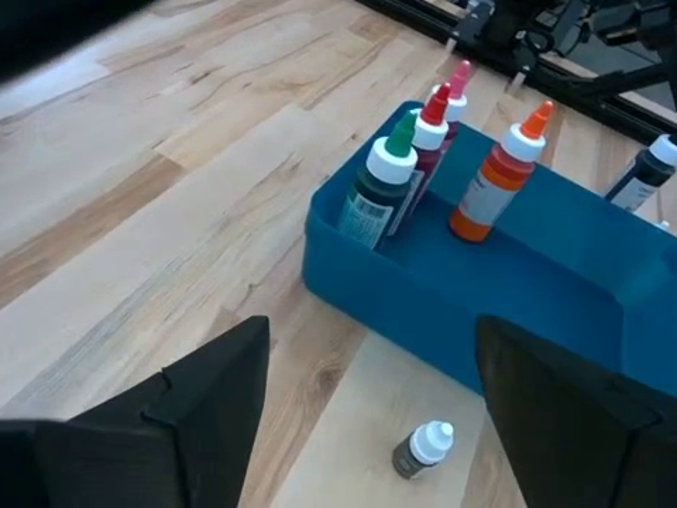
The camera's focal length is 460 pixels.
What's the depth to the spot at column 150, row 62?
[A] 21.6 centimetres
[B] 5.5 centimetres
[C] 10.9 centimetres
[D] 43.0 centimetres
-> [D]
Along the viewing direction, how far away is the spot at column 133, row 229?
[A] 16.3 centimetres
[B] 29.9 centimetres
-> [B]
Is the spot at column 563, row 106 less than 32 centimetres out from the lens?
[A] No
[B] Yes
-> [A]
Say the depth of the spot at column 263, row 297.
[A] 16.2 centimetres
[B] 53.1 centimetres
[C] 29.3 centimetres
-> [C]
